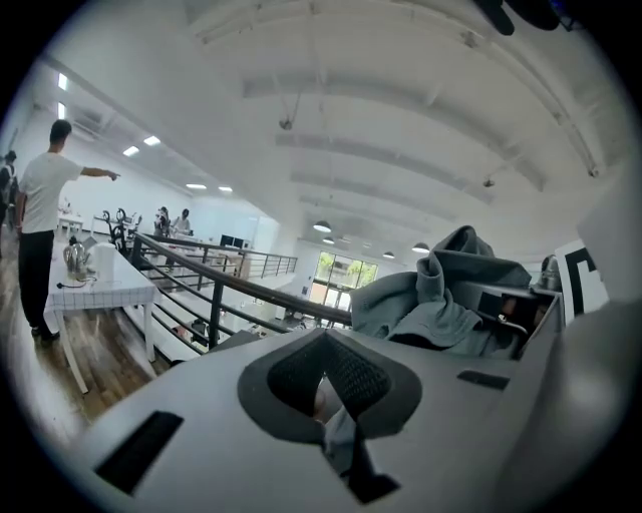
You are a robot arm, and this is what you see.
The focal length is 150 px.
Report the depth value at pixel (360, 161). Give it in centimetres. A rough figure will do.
323

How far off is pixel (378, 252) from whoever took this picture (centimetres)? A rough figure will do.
702

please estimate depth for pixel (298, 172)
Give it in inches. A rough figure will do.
173

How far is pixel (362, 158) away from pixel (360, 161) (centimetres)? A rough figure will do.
14

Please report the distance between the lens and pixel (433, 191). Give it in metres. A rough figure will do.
3.35

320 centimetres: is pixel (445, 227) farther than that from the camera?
Yes.

